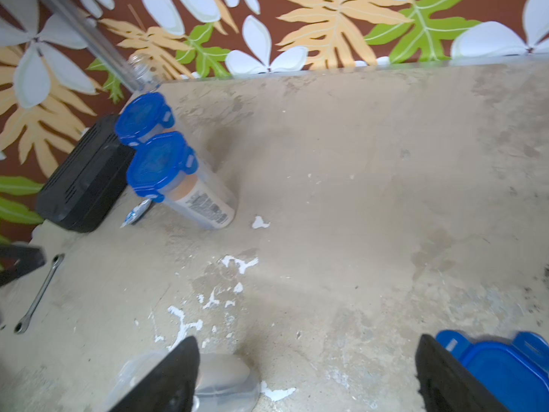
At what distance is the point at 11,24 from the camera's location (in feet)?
2.056

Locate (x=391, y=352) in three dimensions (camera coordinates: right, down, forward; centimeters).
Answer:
(13.2, 15.3, 27.2)

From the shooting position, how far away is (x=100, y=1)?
647 millimetres

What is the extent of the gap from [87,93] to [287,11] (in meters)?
0.602

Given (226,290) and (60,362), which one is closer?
(226,290)

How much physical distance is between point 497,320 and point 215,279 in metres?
0.364

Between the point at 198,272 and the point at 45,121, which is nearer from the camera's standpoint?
the point at 198,272

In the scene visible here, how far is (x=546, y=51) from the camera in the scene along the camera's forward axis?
0.363m

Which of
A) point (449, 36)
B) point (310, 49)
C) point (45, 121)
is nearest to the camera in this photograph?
point (449, 36)

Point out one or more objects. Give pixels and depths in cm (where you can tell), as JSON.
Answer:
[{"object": "cup", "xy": [219, 384]}, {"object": "wrench", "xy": [39, 293], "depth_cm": 55.1}, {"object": "lid", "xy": [508, 375], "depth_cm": 22.0}]

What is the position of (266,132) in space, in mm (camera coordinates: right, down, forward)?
(-12, -134, 507)

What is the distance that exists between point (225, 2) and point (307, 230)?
0.461 m

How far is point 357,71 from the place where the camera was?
485 mm

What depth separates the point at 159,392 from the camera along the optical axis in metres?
0.076

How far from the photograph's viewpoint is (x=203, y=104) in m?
0.633

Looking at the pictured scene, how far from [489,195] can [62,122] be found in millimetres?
940

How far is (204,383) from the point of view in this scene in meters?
0.229

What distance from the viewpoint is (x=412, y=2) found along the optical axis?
38.9 centimetres
